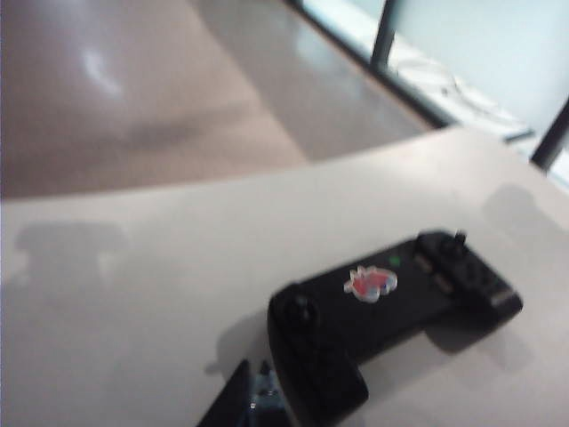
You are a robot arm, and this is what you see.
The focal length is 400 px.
From the fingertips, the distance to the remote control seen at (334, 319) comes to 24 cm.
